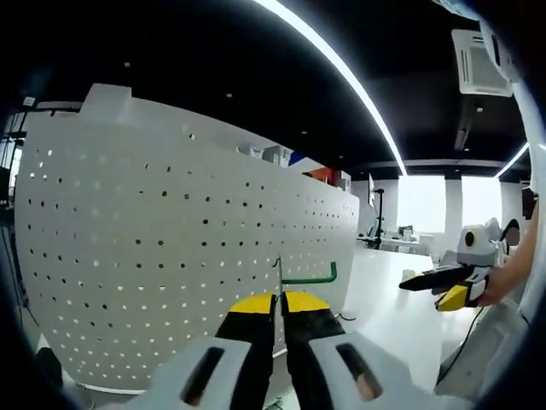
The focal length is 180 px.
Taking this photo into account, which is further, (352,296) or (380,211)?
(380,211)

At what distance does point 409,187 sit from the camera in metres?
4.406

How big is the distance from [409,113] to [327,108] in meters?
1.534

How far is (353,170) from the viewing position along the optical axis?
495.6cm

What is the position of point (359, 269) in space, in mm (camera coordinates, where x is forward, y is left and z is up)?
(1009, -530, -383)

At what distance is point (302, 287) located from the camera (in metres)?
0.327

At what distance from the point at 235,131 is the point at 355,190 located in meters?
3.921

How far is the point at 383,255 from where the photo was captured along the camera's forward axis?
1434mm

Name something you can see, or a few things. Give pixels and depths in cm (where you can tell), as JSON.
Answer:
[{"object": "white table", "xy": [392, 300], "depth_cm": 53.8}, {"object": "white pegboard", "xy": [171, 248], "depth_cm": 16.8}, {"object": "green hook", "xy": [307, 281]}]

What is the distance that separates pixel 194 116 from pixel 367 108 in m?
2.553

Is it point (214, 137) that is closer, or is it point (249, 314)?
point (249, 314)

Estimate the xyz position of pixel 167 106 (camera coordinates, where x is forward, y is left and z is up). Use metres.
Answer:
(2.050, 1.636, 1.548)

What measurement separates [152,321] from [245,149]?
313.3cm

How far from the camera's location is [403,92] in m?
1.754

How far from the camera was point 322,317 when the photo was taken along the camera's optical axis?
70mm

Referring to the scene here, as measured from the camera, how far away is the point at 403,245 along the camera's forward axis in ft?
8.868

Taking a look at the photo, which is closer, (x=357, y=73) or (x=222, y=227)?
(x=222, y=227)

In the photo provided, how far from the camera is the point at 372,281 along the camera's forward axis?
780mm
